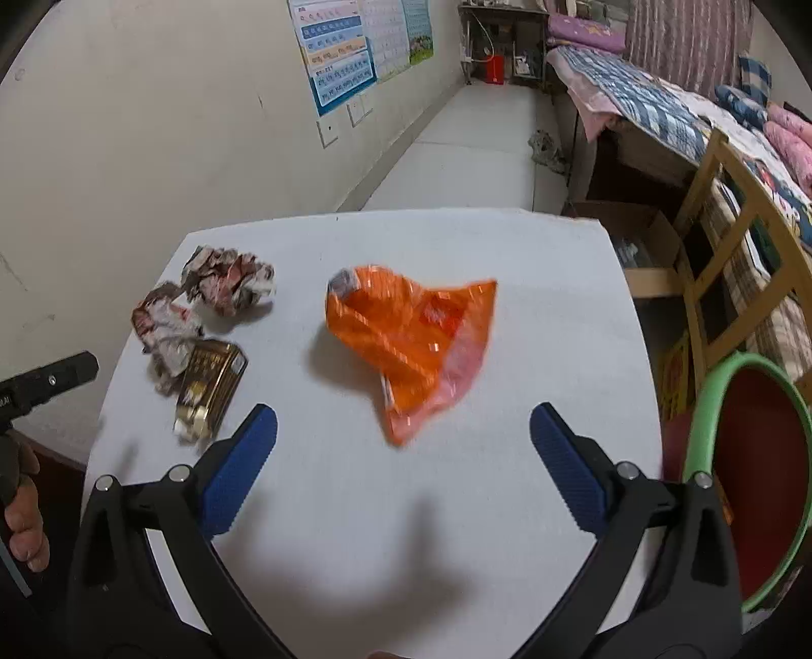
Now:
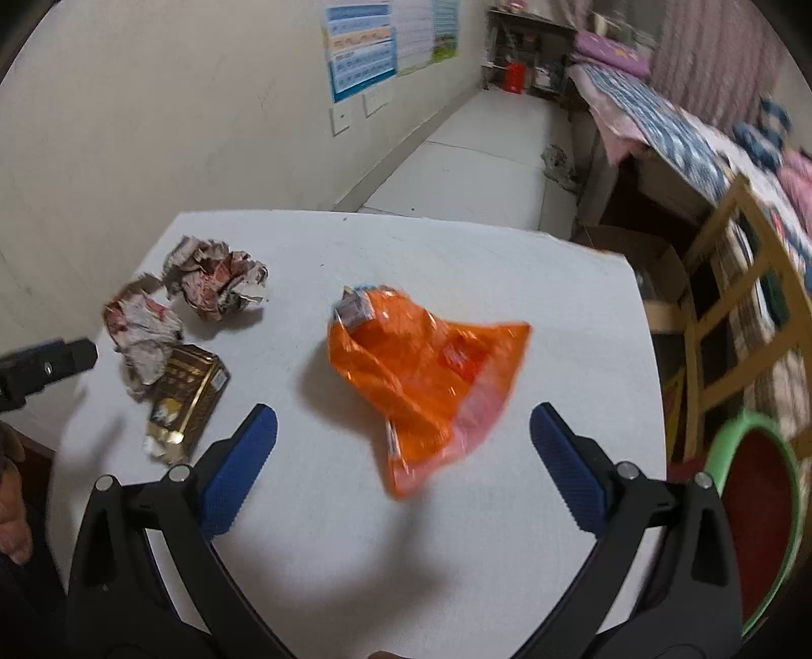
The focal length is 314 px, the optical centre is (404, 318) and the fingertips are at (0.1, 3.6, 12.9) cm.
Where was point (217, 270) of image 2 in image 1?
[230, 271]
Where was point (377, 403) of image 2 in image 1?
[371, 359]
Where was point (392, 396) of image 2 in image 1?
[381, 350]
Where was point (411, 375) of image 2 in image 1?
[396, 332]
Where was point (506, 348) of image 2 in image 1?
[479, 303]
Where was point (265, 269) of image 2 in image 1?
[271, 269]
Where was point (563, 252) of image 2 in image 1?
[538, 223]
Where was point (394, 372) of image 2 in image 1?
[381, 330]
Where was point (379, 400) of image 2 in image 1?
[372, 355]
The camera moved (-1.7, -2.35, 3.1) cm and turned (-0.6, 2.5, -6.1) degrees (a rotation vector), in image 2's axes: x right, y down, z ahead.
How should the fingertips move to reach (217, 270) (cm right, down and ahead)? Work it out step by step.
Match in image 1: (230, 271)
Lens distortion: too large to triangulate
Depth by eye ≈ 19.4 cm
Right of the camera ≈ -13.4 cm
Down from the camera ≈ -3.5 cm
Offset = (right, down, depth) - fingertips = (-13.4, -3.5, 19.4) - (0.1, 3.6, 12.9) = (-13.5, -7.1, 6.5) cm
Is that point where the fingertips would close? no
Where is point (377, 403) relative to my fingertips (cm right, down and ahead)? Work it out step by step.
Match in image 1: (371, 359)
Lens distortion: small
With the camera's turn undone = (371, 359) rotated by (0.6, -2.5, 6.1) degrees = (353, 351)
Disparity in y = 351 - 403 = -52 px
Pixels from centre = 351 - 318 = 33 px
Depth = (focal length · move down - pixels from centre · move ahead) / disparity = (314 · (-2.35) - 33 · 3.1) / (-52) = (-737.9 - 102.3) / (-52) = -840.2 / (-52) = 16.2 cm
Right of the camera = (x - centre x) · depth / focal length = (377 - 404) · 16.2 / 314 = -1.4 cm
Down from the camera = (y - centre y) · depth / focal length = (403 - 318) · 16.2 / 314 = 4.4 cm
Offset = (right, down, depth) - fingertips = (-1.4, 4.4, 16.2) - (0.1, 3.6, 12.9) = (-1.5, 0.8, 3.3) cm
Is that point where the fingertips would close? no
